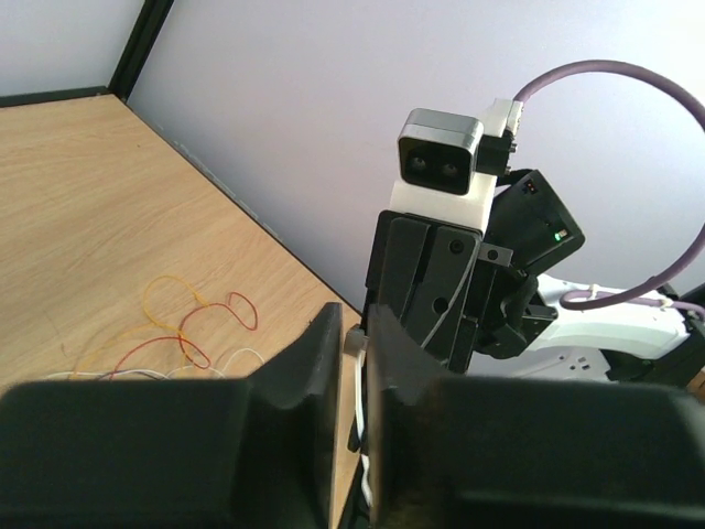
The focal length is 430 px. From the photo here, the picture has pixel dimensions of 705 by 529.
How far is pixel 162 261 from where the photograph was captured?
607 mm

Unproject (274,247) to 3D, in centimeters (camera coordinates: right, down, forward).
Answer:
(-14.4, -3.3, 79.4)

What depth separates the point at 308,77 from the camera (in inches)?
28.77

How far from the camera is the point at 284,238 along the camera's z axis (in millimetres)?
883

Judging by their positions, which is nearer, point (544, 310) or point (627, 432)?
point (627, 432)

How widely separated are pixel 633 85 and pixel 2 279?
2.715 ft

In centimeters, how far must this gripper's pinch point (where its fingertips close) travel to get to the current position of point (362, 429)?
7.8

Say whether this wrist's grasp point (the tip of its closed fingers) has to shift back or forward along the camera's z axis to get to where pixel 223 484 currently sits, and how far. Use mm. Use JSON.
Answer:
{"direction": "back", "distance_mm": 114}

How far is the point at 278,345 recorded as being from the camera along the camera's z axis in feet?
2.135

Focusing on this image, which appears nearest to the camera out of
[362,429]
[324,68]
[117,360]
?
[362,429]

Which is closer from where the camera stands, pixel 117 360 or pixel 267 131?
pixel 117 360

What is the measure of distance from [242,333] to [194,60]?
510 mm

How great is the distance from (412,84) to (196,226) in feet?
1.365

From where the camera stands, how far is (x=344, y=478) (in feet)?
1.896

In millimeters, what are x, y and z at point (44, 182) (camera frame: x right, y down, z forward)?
(-407, -110, 563)

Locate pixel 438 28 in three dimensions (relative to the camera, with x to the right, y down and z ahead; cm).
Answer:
(12.9, -35.8, 64.5)

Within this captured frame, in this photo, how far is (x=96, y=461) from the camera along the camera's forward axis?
3.1 cm

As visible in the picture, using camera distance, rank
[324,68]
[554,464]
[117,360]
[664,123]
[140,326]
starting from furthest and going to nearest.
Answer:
[324,68]
[664,123]
[140,326]
[117,360]
[554,464]

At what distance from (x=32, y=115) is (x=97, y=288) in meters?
0.307

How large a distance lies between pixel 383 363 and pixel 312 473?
0.095 ft

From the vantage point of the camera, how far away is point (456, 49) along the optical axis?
0.651m

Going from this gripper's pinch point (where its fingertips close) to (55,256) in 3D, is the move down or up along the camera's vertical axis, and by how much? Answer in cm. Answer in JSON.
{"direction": "up", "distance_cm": 2.9}

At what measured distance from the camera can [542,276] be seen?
0.412 m

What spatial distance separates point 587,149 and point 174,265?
640 mm

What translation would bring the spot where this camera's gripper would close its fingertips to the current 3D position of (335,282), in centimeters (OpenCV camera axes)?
(-3.0, 1.8, 74.5)

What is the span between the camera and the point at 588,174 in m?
0.668

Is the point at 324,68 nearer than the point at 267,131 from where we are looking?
Yes
